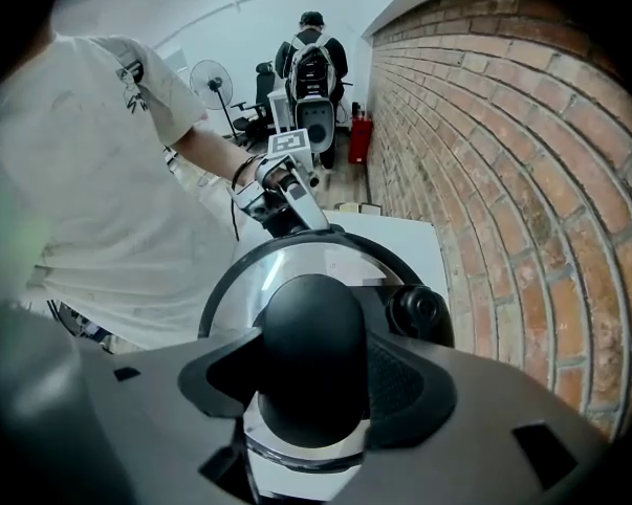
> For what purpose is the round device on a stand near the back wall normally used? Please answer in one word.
Cooling
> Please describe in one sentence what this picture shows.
A wide-angle view from a gripper shows a round, glass-like lid with a dark rim on a white surface, with a person in a white T-shirt on the left, a brick wall on the right, and another person wearing a backpack-like device in the background.
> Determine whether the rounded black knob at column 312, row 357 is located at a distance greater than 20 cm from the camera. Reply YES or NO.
NO
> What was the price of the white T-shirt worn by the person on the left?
The price of the T-shirt cannot be determined from the photo.
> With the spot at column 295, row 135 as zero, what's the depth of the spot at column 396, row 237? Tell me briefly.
Roughly 20.7 cm farther from the camera.
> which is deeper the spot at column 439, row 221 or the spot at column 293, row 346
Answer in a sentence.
The spot at column 439, row 221, it's more distant.
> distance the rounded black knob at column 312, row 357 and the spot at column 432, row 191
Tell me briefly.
Looks like 59.6 cm.
